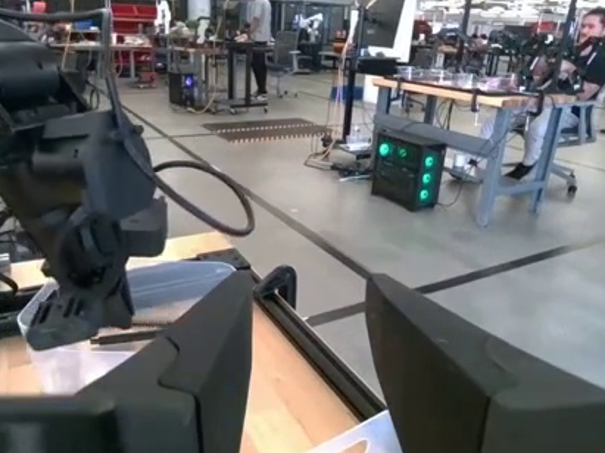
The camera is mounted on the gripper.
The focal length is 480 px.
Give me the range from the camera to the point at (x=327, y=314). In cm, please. 215 cm or so.
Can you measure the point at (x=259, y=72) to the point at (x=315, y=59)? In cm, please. About 68 cm, straight-line.
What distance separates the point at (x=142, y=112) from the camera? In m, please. The point at (x=142, y=112) sits about 5.48 m away.
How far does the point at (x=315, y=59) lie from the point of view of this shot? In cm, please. 561 cm from the camera.
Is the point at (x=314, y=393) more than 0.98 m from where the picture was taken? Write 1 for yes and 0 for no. 0
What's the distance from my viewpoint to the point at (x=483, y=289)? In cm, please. Around 244 cm.
